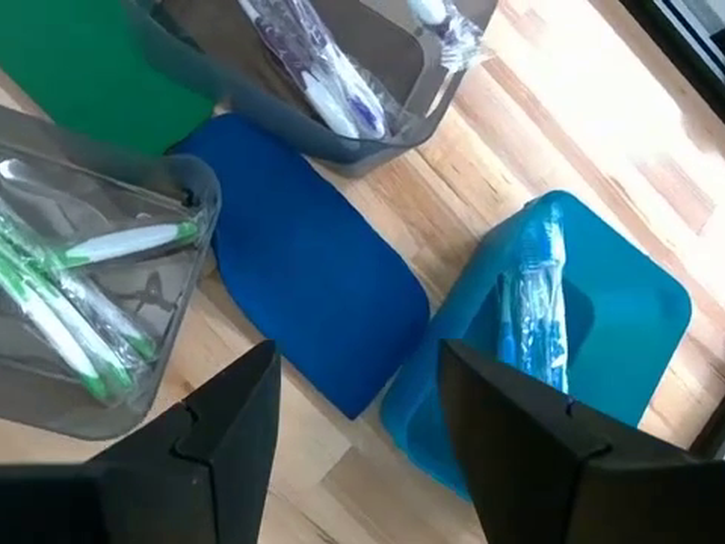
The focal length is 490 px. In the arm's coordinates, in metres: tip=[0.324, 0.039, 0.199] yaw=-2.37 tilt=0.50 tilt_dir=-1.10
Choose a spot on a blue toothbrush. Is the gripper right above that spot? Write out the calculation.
Blue toothbrush: at (536, 309)
Where the gripper would land: (284, 337)
Error right in the image ≈ 0.153 m
Error up in the image ≈ 0.018 m
Image right, in the arm's axes = (cos(yaw), sin(yaw)) = (cos(-2.37), sin(-2.37)) = (-0.717, -0.697)
Image up, in the arm's axes = (-sin(yaw), cos(yaw)) = (0.697, -0.717)
Move = error right * image right + error up * image up = 0.153 * (-0.717, -0.697) + 0.018 * (0.697, -0.717) = (-0.097, -0.120) m
Goal = tip + move = (0.324, 0.039) + (-0.097, -0.120) = (0.227, -0.081) m
Distance to move = sqrt((-0.097)^2 + (-0.120)^2) = 0.154 m
Lined up (within 0.02 m)? 0.154 >= 0.02, so no
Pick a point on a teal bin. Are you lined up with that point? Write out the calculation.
Teal bin: at (629, 324)
Where the gripper would land: (284, 337)
Error right in the image ≈ 0.240 m
Error up in the image ≈ 0.010 m
Image right, in the arm's axes = (cos(yaw), sin(yaw)) = (cos(-2.37), sin(-2.37)) = (-0.717, -0.697)
Image up, in the arm's axes = (-sin(yaw), cos(yaw)) = (0.697, -0.717)
Move = error right * image right + error up * image up = 0.240 * (-0.717, -0.697) + 0.010 * (0.697, -0.717) = (-0.165, -0.174) m
Goal = tip + move = (0.324, 0.039) + (-0.165, -0.174) = (0.159, -0.135) m
Distance to move = sqrt((-0.165)^2 + (-0.174)^2) = 0.240 m
Lined up (within 0.02 m)? 0.240 >= 0.02, so no
